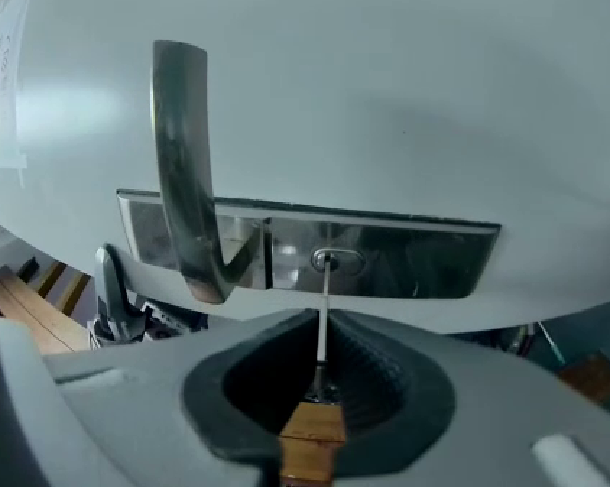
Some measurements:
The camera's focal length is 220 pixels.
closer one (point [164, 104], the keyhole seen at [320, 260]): Point [164, 104]
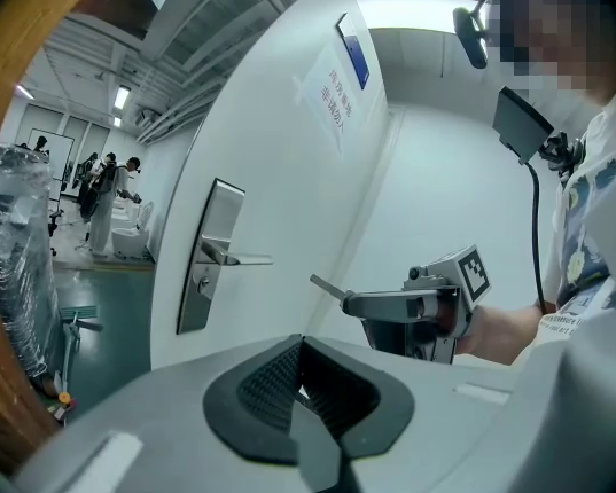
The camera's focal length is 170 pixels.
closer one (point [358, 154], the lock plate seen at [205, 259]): The lock plate seen at [205, 259]
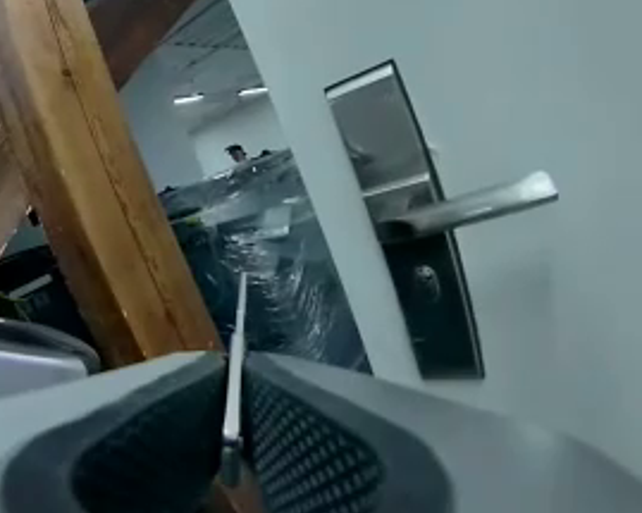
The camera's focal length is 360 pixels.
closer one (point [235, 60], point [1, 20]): Point [1, 20]
